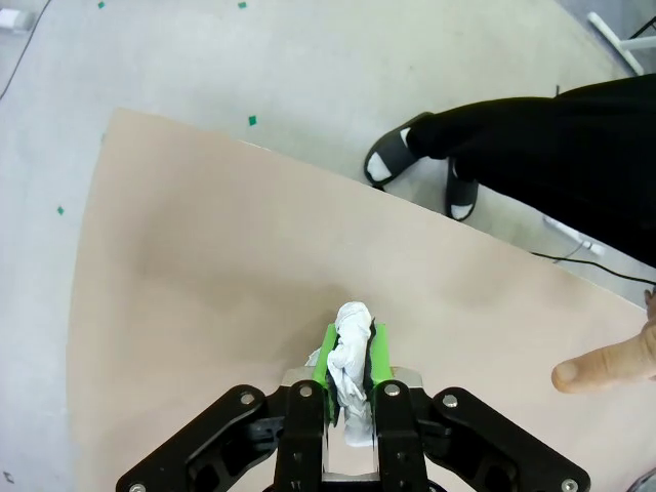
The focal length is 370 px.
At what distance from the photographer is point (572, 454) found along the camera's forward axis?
10.46 inches

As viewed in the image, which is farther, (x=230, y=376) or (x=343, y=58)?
(x=343, y=58)

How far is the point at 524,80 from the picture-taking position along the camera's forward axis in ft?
3.675

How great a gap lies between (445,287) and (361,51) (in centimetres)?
99.3

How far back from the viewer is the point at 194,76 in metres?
0.880

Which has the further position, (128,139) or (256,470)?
(256,470)

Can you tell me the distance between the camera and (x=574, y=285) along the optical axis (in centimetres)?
20.2

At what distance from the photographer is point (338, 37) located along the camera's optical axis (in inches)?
37.12

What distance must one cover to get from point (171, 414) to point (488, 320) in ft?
0.562

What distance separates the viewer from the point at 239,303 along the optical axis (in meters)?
0.152

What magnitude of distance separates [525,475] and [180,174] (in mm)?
148

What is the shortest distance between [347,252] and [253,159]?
0.182 ft

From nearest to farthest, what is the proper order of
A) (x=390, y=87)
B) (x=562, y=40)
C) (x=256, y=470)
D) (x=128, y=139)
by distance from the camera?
(x=128, y=139) < (x=256, y=470) < (x=390, y=87) < (x=562, y=40)

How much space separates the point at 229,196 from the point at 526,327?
18.0 centimetres

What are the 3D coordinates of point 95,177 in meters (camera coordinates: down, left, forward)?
(-0.030, 0.093, 0.125)

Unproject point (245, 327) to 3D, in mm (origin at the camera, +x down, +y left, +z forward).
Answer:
(32, 37, 156)

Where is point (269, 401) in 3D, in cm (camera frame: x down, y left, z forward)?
(4.5, 1.9, 10.6)

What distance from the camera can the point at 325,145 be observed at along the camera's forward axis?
100.8 cm

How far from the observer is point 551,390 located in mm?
223

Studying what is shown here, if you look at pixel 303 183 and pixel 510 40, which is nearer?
pixel 303 183

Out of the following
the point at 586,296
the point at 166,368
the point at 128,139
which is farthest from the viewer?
the point at 586,296

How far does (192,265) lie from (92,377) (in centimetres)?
7.6

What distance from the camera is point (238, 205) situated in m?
0.142
